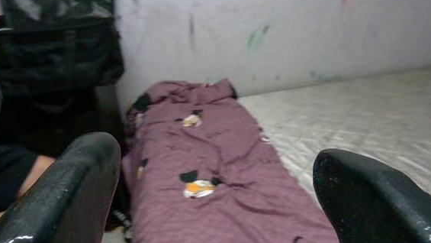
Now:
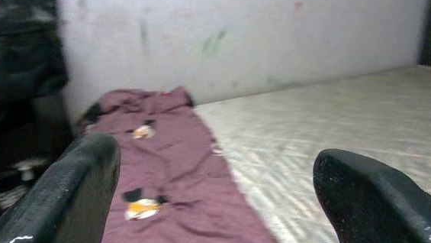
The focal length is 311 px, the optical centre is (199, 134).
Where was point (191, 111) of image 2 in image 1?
[236, 103]
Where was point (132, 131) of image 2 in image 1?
[181, 119]
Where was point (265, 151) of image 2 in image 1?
[312, 141]
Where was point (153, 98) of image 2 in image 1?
[199, 89]
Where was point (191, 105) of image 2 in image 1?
[236, 96]
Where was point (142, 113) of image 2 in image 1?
[188, 103]
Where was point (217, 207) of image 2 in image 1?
[271, 188]
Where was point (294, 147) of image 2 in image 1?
[340, 137]
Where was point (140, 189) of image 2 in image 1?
[196, 171]
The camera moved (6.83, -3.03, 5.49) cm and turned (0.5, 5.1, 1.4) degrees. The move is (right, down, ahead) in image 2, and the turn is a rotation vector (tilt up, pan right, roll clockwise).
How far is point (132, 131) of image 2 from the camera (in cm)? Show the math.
In image 1: (181, 119)
Lens distortion: small
Without the rotation = (181, 119) rotated by (-0.5, -5.1, -1.4) degrees = (153, 122)
Parallax in x = 153 - 132 = 21 px
Pixels from centre = 153 - 199 = -46 px
Depth = (focal length * move right - pixels from centre * move ahead) / parallax = (311 * 6.83 - (-46) * 5.49) / 21 = (2124.13 - (-252.54)) / 21 = 2376.67 / 21 = 113.2 cm
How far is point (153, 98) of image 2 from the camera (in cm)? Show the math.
In image 1: (199, 89)
Lens distortion: small
Without the rotation = (199, 89) rotated by (-0.5, -5.1, -1.4) degrees = (170, 92)
Parallax in x = 170 - 153 = 17 px
Pixels from centre = 170 - 199 = -29 px
Depth = (focal length * move right - pixels from centre * move ahead) / parallax = (311 * 6.83 - (-29) * 5.49) / 17 = (2124.13 - (-159.21)) / 17 = 2283.34 / 17 = 134.3 cm
